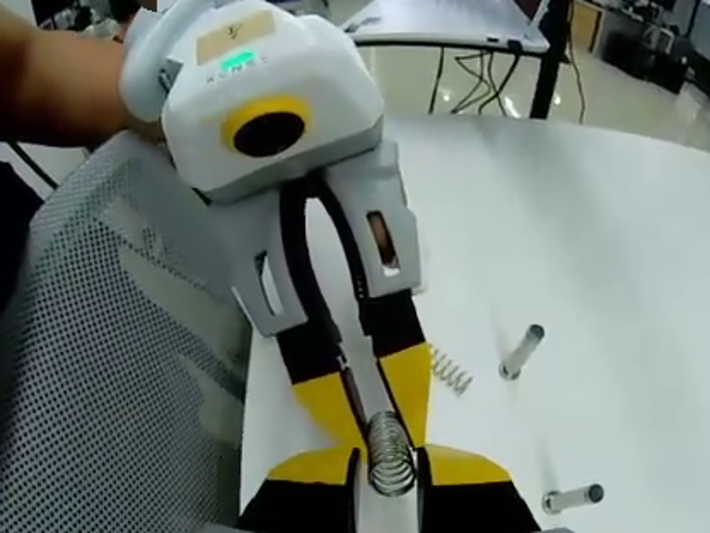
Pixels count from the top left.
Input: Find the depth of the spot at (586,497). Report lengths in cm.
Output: 13.1 cm.
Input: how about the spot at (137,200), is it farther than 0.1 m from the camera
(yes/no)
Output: Yes.
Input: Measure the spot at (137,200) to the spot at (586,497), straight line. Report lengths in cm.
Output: 33.4 cm.
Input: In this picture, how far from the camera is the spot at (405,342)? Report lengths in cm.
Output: 13.9 cm.
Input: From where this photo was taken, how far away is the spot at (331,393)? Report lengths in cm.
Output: 13.9 cm.
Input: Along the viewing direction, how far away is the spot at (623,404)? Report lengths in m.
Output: 0.211 m.
